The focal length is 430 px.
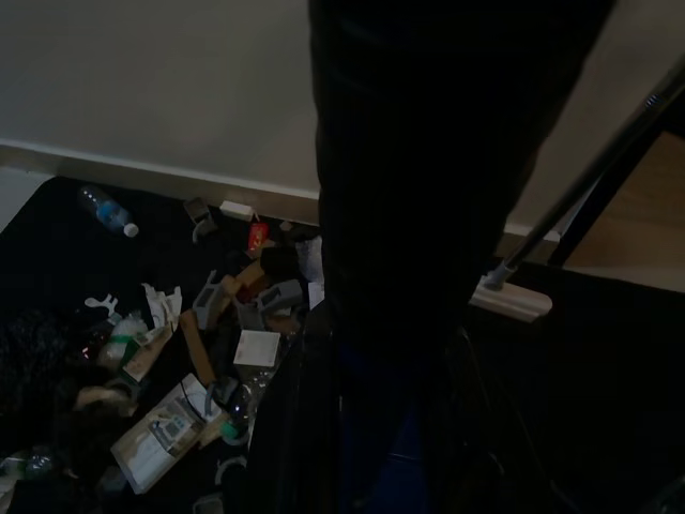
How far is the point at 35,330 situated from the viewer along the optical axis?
68.0 cm

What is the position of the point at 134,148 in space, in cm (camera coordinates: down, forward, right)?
(-21.4, 82.2, -40.8)

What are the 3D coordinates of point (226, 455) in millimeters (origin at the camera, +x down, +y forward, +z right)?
(306, 660, -183)

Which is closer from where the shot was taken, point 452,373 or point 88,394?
point 452,373

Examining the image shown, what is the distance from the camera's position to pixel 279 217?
873 millimetres

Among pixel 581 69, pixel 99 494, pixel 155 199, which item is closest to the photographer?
pixel 581 69

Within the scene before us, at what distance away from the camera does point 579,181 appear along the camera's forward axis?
1.773 ft

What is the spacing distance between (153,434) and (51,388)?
166 millimetres

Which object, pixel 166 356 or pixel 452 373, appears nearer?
pixel 452 373

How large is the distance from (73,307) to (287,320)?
40.3 cm

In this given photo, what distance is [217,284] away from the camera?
2.522 ft

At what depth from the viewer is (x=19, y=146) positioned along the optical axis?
89.1 cm

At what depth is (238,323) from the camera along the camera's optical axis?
741mm

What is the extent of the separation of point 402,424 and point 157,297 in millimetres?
766

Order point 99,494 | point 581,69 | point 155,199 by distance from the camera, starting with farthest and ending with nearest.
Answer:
point 155,199, point 99,494, point 581,69

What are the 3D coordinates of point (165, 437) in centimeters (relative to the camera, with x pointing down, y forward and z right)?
(27.3, 64.9, -27.4)

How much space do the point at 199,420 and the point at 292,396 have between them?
0.676m

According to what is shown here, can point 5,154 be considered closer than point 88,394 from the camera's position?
No

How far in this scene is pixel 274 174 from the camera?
0.793m

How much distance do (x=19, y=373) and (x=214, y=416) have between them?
0.985ft

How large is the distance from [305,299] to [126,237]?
402mm

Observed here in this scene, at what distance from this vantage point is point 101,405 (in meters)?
0.666

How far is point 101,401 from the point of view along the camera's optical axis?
2.192ft
